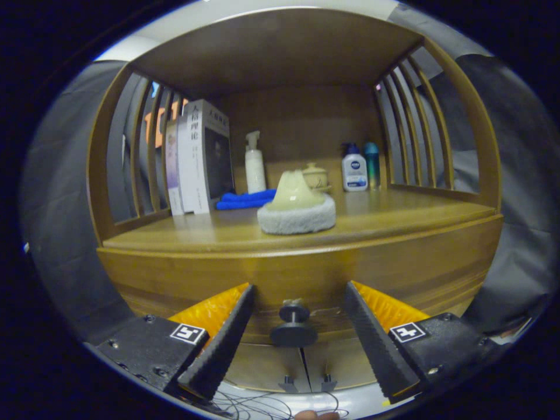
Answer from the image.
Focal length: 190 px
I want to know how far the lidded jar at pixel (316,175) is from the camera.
Roughly 396 mm.
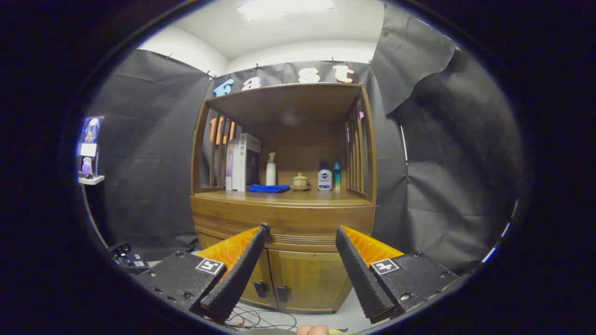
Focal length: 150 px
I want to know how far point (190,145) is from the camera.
Roughly 1088 mm.
